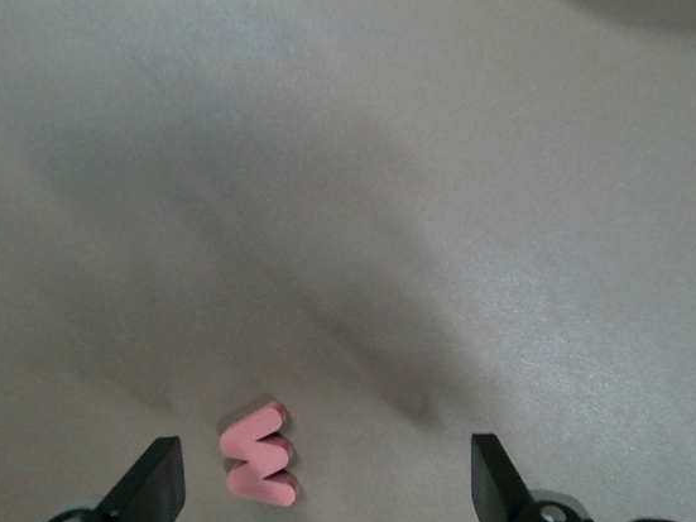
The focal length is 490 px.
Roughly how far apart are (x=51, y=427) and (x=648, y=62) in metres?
0.255

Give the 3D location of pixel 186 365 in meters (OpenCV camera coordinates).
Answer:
(-0.060, 0.039, 0.182)

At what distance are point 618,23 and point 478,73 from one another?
1.98 inches

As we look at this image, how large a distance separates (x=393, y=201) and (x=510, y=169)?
4.2 cm

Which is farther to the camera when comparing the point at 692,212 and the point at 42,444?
the point at 42,444

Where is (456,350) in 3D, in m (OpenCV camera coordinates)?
(0.039, 0.032, 0.174)

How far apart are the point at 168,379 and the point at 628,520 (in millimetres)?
175

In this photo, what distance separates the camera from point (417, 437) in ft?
0.578

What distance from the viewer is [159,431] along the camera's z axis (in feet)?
0.605

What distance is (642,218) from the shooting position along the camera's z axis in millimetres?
166

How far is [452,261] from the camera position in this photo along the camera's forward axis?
0.172 metres

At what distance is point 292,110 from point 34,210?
104 millimetres

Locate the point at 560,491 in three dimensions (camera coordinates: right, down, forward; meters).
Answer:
(0.076, 0.083, 0.173)

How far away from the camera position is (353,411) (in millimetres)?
178

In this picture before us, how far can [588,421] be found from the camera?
171mm

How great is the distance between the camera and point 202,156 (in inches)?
7.02

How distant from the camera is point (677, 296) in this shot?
6.55 inches

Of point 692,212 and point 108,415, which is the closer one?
point 692,212

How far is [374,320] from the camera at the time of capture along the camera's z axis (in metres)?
0.176

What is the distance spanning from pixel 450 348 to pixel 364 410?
3.8 centimetres
